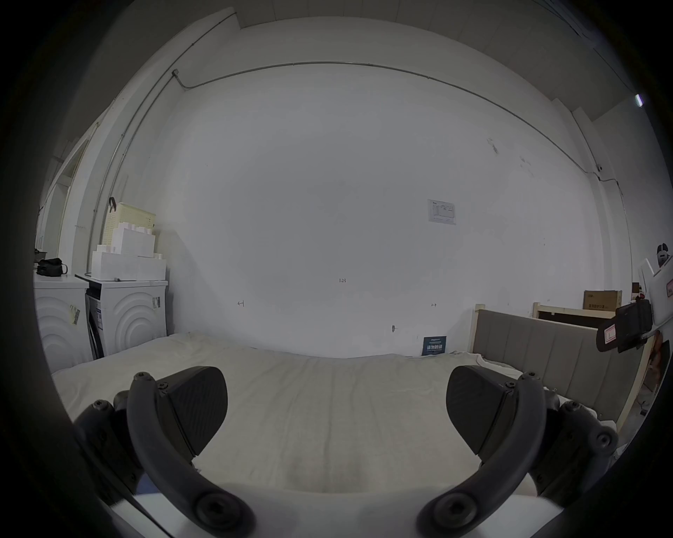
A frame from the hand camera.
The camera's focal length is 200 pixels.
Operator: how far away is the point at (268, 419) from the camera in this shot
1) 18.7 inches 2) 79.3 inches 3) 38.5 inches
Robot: 1) 18.7 inches
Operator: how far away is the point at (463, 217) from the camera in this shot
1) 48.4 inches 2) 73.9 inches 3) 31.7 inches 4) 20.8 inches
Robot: 1) 48.4 inches
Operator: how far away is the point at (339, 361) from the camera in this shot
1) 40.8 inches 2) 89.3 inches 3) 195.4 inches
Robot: 1) 40.8 inches
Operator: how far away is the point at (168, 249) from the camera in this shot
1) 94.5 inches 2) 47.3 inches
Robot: 2) 47.3 inches
